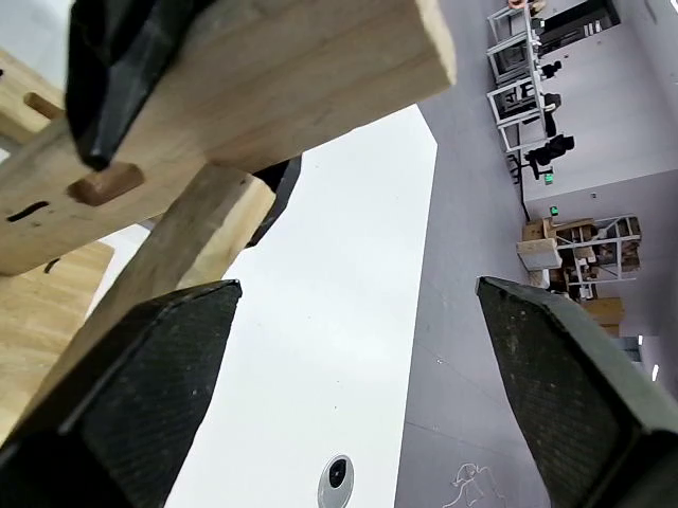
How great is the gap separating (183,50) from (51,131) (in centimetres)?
6.4

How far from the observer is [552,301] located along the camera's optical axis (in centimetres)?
7.0

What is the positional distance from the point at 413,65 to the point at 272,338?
0.918 ft

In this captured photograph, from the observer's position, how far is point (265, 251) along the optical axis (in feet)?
1.04

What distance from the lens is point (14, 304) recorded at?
0.543ft

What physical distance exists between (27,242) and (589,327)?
0.684 ft

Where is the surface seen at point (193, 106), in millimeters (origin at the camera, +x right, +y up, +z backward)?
(-39, 41, -80)

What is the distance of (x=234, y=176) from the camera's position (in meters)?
0.10

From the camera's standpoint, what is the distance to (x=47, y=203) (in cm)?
11.9

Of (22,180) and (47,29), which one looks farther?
(47,29)

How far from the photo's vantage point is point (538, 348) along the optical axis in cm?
6.8

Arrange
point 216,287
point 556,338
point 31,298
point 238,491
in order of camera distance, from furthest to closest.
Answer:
point 238,491 > point 31,298 > point 216,287 > point 556,338

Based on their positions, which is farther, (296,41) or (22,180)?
(22,180)

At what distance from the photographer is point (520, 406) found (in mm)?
77

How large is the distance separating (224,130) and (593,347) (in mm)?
98

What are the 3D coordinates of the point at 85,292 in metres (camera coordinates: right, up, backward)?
(-0.158, -0.014, -0.191)

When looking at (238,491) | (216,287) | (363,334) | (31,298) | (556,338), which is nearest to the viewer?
(556,338)

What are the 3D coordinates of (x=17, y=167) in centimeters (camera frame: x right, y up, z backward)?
(-11.4, 3.5, -10.8)

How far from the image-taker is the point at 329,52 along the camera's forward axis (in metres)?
0.07

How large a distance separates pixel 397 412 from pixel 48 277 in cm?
42.8

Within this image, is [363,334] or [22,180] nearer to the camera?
[22,180]

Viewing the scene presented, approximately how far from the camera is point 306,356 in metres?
0.34

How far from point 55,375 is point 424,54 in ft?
0.36
